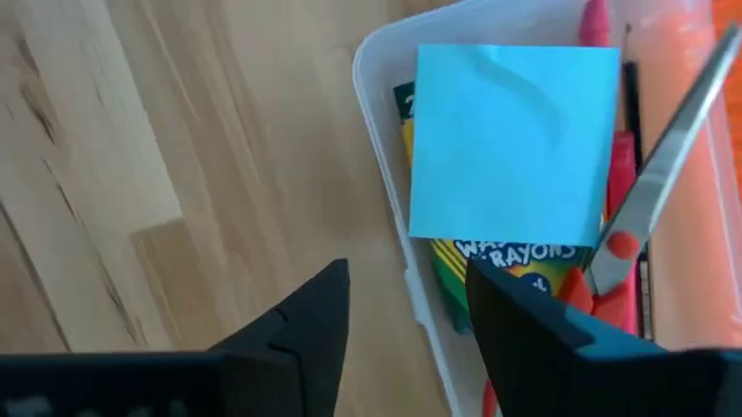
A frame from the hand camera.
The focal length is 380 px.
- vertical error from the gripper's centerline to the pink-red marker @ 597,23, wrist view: Up 75 millimetres.
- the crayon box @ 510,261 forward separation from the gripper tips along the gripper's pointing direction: 44 millimetres.
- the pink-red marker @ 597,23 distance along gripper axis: 84 millimetres.
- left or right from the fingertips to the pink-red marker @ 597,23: Right.
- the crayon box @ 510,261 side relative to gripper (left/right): Right.
